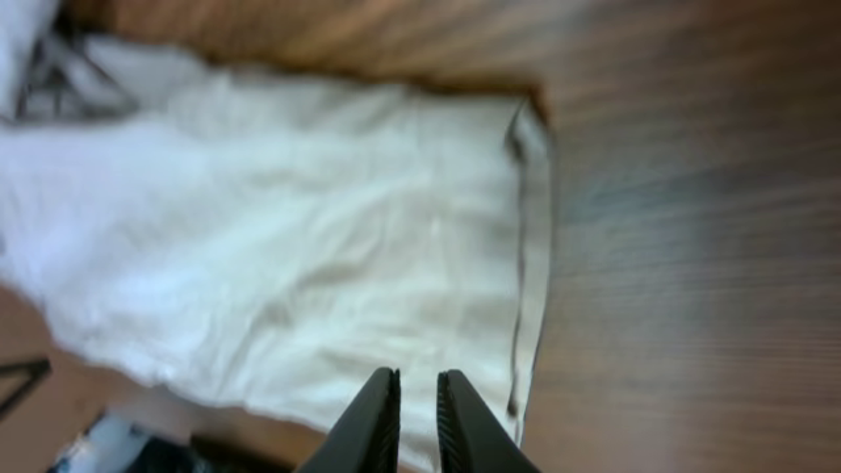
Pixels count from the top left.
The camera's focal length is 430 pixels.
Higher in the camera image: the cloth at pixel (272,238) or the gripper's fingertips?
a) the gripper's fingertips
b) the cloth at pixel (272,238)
b) the cloth at pixel (272,238)
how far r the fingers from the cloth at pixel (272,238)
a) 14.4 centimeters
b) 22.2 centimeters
a) 14.4 centimeters
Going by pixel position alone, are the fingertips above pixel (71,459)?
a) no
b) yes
b) yes
